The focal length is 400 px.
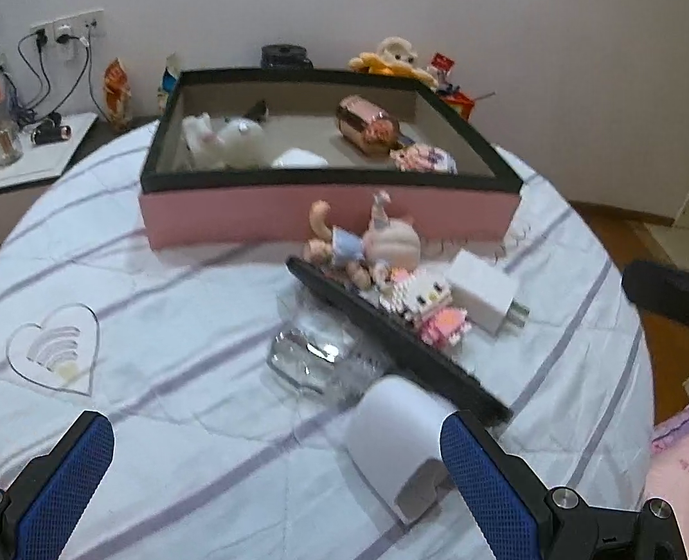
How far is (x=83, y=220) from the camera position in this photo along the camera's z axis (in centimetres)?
25.8

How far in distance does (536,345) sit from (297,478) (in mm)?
179

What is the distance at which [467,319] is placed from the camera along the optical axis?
252mm

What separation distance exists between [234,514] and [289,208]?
186mm

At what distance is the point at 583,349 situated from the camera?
0.818ft

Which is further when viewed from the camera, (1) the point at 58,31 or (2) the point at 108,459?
(1) the point at 58,31

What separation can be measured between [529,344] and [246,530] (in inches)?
8.09

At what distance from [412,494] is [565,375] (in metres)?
0.141

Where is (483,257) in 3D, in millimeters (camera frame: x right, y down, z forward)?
(110, -18, 301)

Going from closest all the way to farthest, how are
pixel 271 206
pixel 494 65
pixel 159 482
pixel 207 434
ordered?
pixel 159 482 < pixel 207 434 < pixel 271 206 < pixel 494 65

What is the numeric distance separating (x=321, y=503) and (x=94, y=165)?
1.149ft

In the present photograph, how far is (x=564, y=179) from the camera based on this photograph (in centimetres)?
173.1

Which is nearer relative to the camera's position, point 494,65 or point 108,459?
point 108,459

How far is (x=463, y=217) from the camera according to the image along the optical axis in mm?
296

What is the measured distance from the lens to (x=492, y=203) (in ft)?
0.957

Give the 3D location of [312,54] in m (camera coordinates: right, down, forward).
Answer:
(-0.071, -0.705, 1.096)

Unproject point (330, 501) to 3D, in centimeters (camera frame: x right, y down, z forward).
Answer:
(-0.3, 10.0, 16.0)

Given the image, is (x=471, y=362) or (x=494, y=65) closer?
(x=471, y=362)

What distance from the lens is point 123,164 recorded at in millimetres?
321

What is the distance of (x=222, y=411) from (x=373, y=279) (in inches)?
4.86

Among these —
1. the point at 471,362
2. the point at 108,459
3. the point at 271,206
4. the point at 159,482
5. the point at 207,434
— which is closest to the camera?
the point at 108,459

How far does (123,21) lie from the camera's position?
0.841m

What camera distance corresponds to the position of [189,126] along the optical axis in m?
0.279
